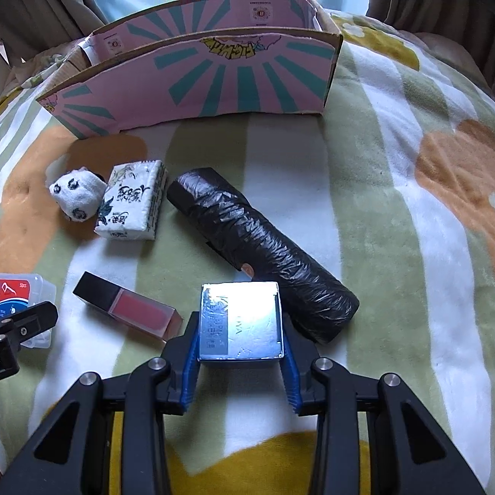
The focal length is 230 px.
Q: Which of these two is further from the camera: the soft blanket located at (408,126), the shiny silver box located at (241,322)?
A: The soft blanket, I'd say.
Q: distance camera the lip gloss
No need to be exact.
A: Approximately 13 centimeters.
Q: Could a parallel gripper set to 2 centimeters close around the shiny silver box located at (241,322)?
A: No
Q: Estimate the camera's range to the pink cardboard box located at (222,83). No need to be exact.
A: About 16 centimeters.
